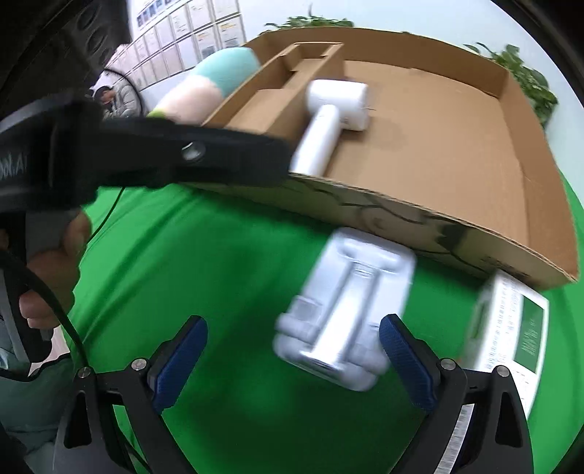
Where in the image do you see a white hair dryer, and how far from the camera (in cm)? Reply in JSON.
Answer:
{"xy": [328, 120], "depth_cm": 18.8}

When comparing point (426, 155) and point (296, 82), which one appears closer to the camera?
point (426, 155)

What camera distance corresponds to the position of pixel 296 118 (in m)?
0.194

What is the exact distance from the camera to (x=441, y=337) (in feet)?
0.414

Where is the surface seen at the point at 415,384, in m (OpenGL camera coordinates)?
(0.050, -0.053, -0.068)

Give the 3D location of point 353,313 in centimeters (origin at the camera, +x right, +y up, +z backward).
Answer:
(3.8, -3.8, -13.0)

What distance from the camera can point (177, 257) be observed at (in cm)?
19.3

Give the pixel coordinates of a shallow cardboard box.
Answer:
(540, 251)

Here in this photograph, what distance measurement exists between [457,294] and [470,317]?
22 mm

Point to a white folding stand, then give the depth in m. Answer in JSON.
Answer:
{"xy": [346, 313], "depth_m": 0.131}

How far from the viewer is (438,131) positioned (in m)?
0.195

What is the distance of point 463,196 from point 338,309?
16.7cm

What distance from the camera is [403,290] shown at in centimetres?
13.7

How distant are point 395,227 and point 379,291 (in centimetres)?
4.6

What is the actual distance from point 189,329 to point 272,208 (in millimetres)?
145

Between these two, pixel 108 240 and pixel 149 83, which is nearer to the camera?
pixel 108 240

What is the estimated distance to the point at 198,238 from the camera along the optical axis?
20.4 cm

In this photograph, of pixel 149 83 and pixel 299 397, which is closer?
pixel 299 397

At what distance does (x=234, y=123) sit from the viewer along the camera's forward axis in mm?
211

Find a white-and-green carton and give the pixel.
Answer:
[518, 327]

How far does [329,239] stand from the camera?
183 mm
